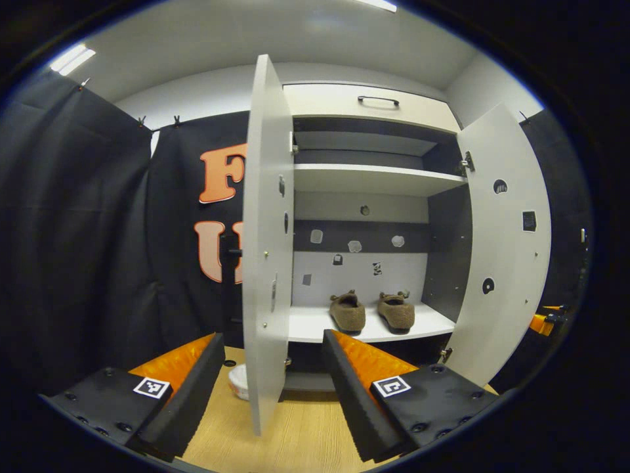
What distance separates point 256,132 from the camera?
0.624 ft

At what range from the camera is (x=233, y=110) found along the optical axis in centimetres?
97.6

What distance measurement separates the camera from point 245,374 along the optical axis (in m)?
0.45

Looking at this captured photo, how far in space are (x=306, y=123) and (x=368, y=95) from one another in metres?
0.23

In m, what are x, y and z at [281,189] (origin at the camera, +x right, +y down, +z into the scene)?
(-0.050, -0.082, 0.312)

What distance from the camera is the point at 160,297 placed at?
76.0 centimetres

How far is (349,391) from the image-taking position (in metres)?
0.07

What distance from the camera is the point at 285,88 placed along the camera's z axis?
50.0cm

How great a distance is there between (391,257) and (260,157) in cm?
71.1

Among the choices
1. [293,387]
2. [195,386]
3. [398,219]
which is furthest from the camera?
[398,219]

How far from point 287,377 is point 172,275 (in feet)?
2.48

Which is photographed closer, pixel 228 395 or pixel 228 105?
pixel 228 395

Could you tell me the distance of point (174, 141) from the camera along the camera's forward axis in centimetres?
87.8

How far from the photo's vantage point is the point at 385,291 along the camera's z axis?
2.559ft

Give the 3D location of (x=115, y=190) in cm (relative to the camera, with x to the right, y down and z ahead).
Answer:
(-85.1, -24.5, 58.5)

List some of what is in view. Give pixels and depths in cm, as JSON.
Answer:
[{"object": "dark handle", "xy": [380, 98], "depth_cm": 48.9}]

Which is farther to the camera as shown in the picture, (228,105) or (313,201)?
(228,105)

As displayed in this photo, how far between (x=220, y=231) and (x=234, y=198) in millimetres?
179
